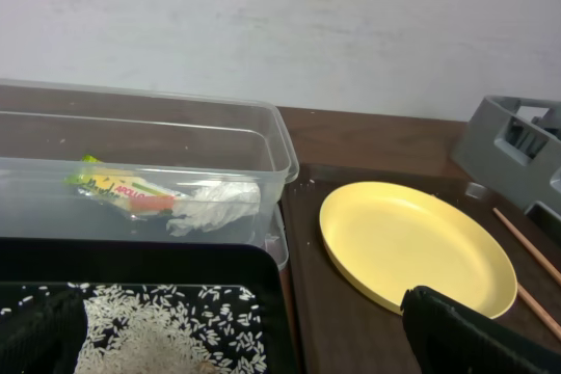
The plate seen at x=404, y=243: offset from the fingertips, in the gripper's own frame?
170 millimeters to the right / 135 millimeters down / 220 millimeters forward
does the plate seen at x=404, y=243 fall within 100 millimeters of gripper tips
no
